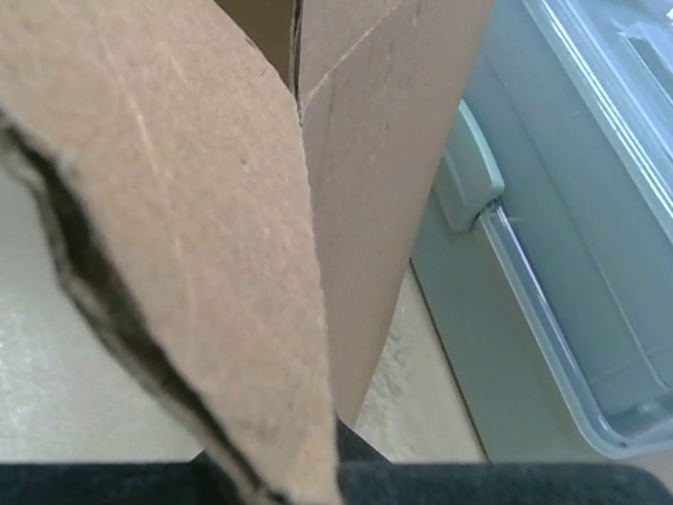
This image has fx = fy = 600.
How far back from the lens is the surface at (x=17, y=436)? No need to be exact.
32cm

please estimate depth for the surface at (x=44, y=490)
No need to be exact.
3cm

How far from the camera would you say the surface at (x=582, y=302) is? No need to be exact.
37cm

Report the depth value at the surface at (x=402, y=342). No need to be exact.
47cm

Say the depth of the surface at (x=509, y=417). No need to be exact.
41cm

Say the depth of the surface at (x=583, y=68). No need to be exact.
37cm

